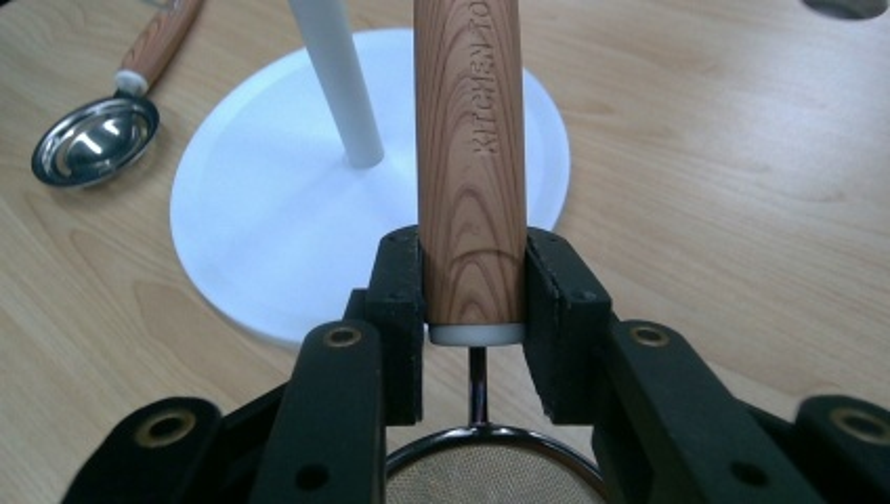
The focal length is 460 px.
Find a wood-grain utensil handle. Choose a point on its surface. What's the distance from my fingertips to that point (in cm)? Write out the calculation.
Where the fingertips would meet: at (480, 278), depth ≈ 11.2 cm
Wood-grain utensil handle: at (469, 59), depth ≈ 9.4 cm
Ahead = object depth - fingertip depth = 9.4 - 11.2 = -1.8 cm
Right of the fingertips ≈ -0.4 cm
Down from the fingertips ≈ -4.6 cm
Distance = √(ahead² + right² + down²) = √((-1.8)² + (-0.4)² + (-4.6)²) = 5.0 cm
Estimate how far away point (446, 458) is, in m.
0.092
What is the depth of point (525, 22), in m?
0.301
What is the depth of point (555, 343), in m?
0.078
